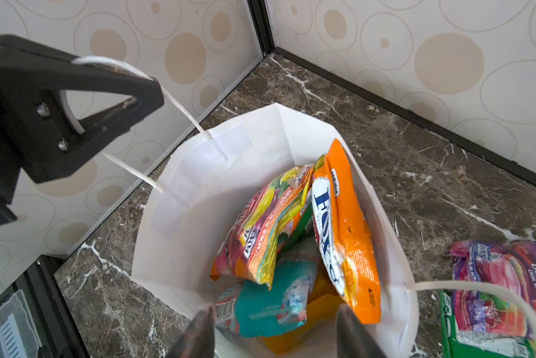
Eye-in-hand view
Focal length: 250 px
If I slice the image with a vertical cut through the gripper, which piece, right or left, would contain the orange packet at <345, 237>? Right.
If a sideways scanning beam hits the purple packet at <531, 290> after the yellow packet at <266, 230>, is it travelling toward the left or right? Right.
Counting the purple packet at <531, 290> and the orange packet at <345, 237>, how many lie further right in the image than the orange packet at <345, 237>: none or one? One.
